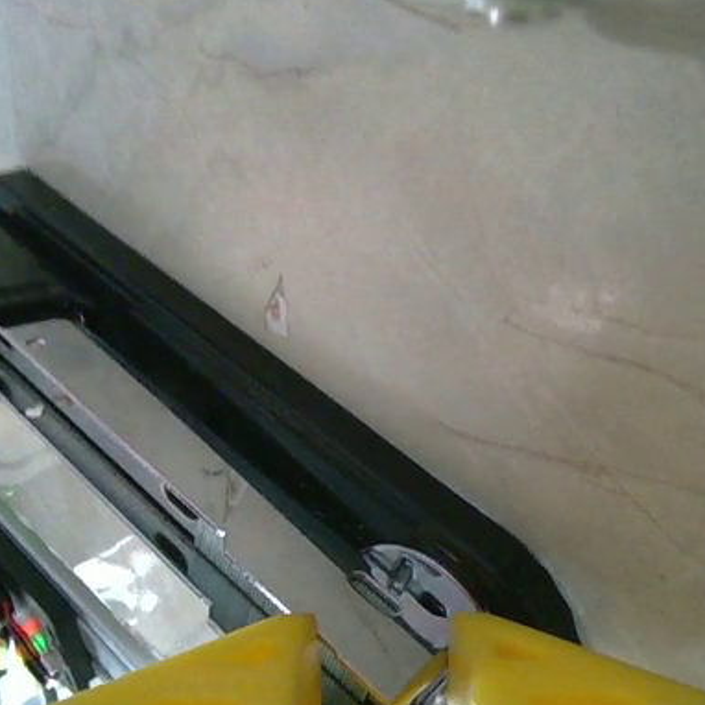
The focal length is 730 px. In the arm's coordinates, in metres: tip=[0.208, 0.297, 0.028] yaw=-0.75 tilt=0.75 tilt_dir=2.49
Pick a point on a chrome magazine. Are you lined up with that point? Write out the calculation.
Chrome magazine: pixel (106, 467)
Where the gripper would land if it went straight down: (383, 650)
Gap right in the picture ≈ -0.061 m
Gap up in the picture ≈ 0.001 m
Picture right, in the arm's axes = (cos(yaw), sin(yaw)) = (cos(-0.75), sin(-0.75)) = (0.732, -0.682)
Picture up, in the arm's axes = (-sin(yaw), cos(yaw)) = (0.682, 0.732)
Move = gap right · picture right + gap up · picture up = -0.061 · (0.732, -0.682) + 0.001 · (0.682, 0.732) = (-0.044, 0.042) m
New position = tip + move = (0.208, 0.297) + (-0.044, 0.042) = (0.164, 0.339) m
Length of the move = √((-0.044)² + 0.042²) = 0.061 m
Lined up (within 0.02 m)? 0.061 ≥ 0.02, so no
